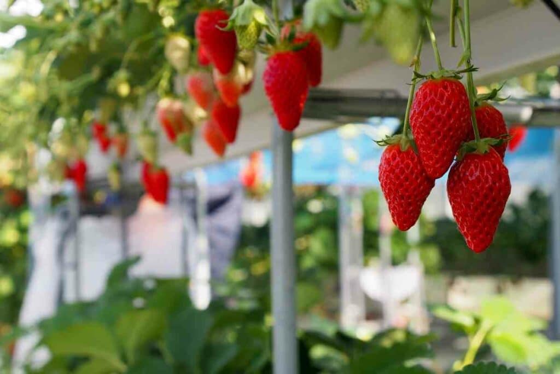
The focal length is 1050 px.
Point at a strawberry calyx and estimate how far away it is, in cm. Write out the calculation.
Position in the image: (444, 73)
Edges: (413, 78), (477, 70)
Size in pixels = √((477 − 413)² + (78 − 70)²) = 64 px
True size ≈ 3.3 cm
Depth = focal length × true size ÷ size in pixels = 1050 × 3.3 ÷ 64 = 54.1 cm
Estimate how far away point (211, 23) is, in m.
0.662
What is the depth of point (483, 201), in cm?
52.5
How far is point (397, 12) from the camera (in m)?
0.438
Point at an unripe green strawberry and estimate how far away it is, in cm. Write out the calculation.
Position in the image: (178, 51)
Edges: (175, 33), (182, 72)
Size in pixels = √((182 − 175)² + (72 − 33)²) = 40 px
True size ≈ 3.0 cm
Depth = focal length × true size ÷ size in pixels = 1050 × 3.0 ÷ 40 = 78.8 cm
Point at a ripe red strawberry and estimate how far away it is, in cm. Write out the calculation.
Position in the image: (479, 196)
Edges: (475, 252), (481, 154)
Size in pixels = √((481 − 475)² + (252 − 154)²) = 98 px
True size ≈ 4.9 cm
Depth = focal length × true size ÷ size in pixels = 1050 × 4.9 ÷ 98 = 52.5 cm
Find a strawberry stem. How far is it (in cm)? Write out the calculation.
Position in the image: (413, 88)
Edges: (403, 136), (420, 35)
Size in pixels = √((420 − 403)² + (136 − 35)²) = 102 px
True size ≈ 5.1 cm
Depth = focal length × true size ÷ size in pixels = 1050 × 5.1 ÷ 102 = 52.5 cm
